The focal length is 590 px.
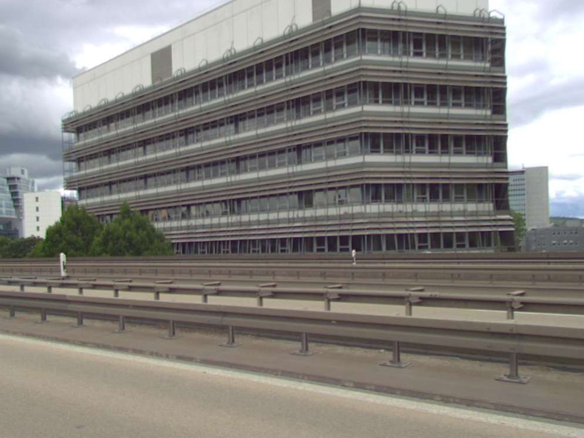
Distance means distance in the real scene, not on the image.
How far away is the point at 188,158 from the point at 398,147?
25568mm

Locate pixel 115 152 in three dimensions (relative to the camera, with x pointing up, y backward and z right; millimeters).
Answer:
(8795, -77773, -24028)

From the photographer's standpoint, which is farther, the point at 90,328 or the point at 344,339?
the point at 90,328

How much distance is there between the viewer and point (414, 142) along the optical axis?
54.4 meters

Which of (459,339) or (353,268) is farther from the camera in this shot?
(353,268)

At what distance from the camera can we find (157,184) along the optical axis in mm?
71536

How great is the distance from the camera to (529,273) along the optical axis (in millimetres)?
20037

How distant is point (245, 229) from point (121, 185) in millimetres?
25162

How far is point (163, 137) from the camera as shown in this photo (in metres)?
70.8

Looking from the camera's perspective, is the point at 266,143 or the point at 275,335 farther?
the point at 266,143

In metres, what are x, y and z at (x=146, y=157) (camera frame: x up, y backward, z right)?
(7.68, -73.06, -18.51)

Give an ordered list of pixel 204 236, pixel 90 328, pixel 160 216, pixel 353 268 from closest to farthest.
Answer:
pixel 90 328 < pixel 353 268 < pixel 204 236 < pixel 160 216

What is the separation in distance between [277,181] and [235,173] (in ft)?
23.5

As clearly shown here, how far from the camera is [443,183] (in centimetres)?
5338

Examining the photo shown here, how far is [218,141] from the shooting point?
210ft

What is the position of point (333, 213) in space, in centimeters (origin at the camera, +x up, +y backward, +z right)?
(49, -5399, 366)

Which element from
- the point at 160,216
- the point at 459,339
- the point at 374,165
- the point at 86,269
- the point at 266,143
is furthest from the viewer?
the point at 160,216

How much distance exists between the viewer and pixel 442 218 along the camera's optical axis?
53.2 meters

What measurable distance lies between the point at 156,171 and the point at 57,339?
61.5 metres

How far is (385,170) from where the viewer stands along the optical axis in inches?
2017

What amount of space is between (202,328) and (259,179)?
4875 centimetres

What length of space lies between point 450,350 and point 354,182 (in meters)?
44.0

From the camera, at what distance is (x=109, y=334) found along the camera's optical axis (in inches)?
399
